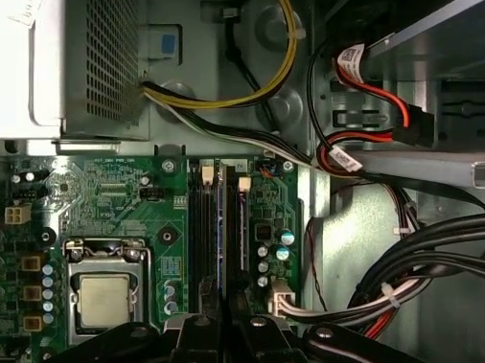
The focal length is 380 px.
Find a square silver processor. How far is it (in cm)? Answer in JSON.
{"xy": [103, 306], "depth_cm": 22.7}
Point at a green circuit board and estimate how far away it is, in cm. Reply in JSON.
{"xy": [88, 196], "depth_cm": 23.3}
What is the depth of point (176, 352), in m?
0.086
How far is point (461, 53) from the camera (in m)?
0.162
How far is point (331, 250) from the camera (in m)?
0.246
